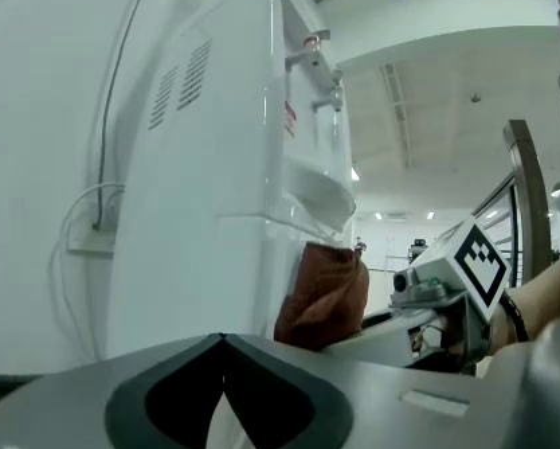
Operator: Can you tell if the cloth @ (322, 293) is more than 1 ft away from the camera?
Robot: no
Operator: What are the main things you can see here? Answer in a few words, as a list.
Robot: White water dispenser, brown cloth, black-and-white marker, cables, gripper, person's arm
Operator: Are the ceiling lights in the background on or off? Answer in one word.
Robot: On
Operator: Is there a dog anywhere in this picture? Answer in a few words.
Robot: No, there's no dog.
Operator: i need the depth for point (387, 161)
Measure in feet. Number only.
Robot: 17.9
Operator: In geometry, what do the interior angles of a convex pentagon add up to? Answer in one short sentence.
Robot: They add up to 540 degrees.
